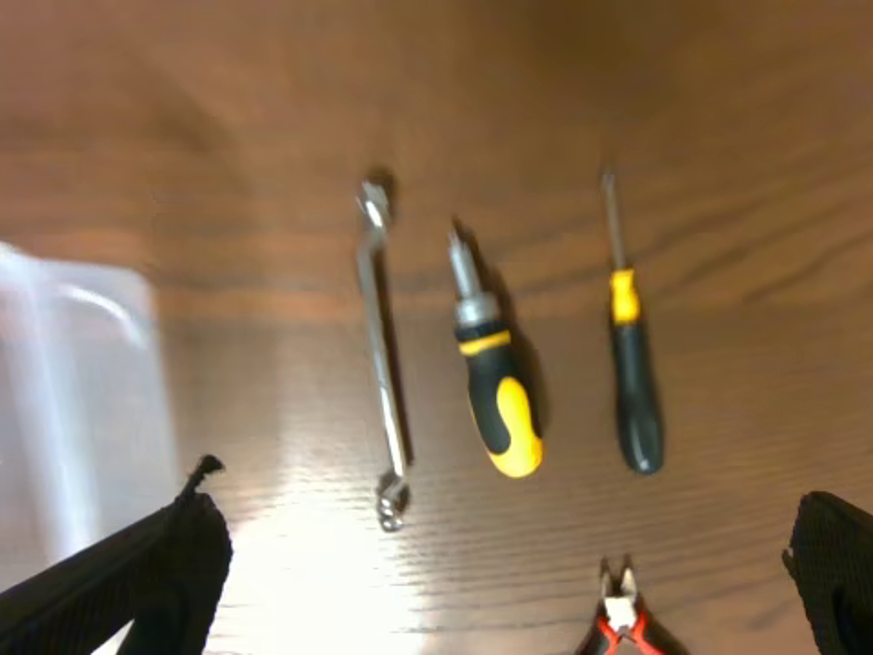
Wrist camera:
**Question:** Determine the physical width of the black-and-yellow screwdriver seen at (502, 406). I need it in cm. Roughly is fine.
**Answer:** I'd put it at 2 centimetres.

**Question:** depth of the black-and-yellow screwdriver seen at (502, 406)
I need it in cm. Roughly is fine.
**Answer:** 27 centimetres or so.

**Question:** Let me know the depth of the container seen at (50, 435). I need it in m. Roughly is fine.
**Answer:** It's 0.28 metres away.

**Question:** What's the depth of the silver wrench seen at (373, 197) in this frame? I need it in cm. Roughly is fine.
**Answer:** Maybe 28 centimetres.

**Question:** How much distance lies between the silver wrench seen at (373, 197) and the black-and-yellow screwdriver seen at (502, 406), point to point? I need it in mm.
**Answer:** Straight line: 116 millimetres.

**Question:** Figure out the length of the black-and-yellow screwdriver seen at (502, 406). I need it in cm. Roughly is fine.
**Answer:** Roughly 11 centimetres.

